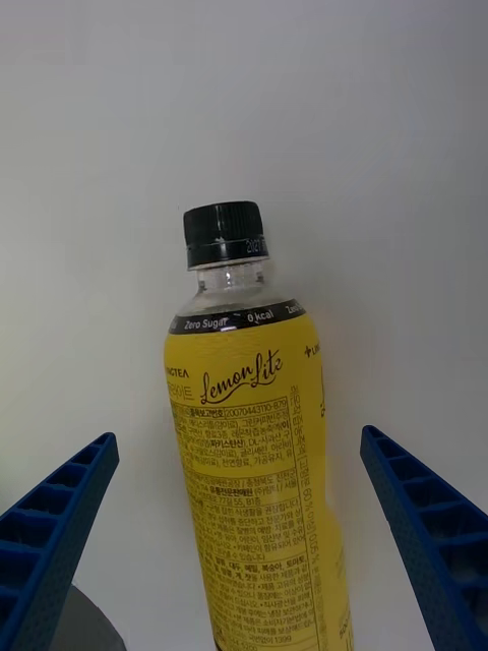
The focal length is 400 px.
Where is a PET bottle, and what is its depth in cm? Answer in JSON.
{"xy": [253, 457], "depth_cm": 13.8}
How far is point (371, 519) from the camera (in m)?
0.192
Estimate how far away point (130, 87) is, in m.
0.189
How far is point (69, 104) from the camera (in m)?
0.202
